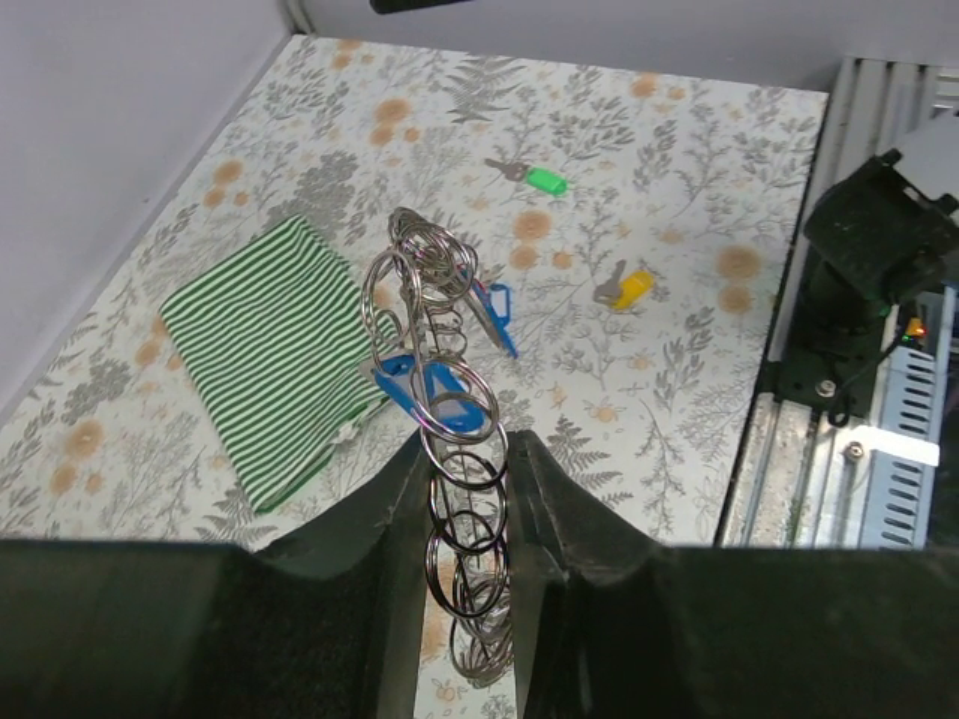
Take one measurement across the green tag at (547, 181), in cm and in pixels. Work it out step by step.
True size ≈ 4.6 cm
Edge pixels: (527, 173), (565, 189)
Apparent size = √((565 - 527)² + (189 - 173)²) = 41 px
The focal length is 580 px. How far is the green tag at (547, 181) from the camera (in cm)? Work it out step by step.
Depth = focal length · true size / apparent size = 580 · 4.6 / 41 = 65.1 cm
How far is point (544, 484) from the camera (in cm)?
10.1
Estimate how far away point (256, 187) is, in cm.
70.6
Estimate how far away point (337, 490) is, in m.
0.514
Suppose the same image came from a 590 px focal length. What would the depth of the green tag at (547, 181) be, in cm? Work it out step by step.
Depth = focal length · true size / apparent size = 590 · 4.6 / 41 = 66.2 cm
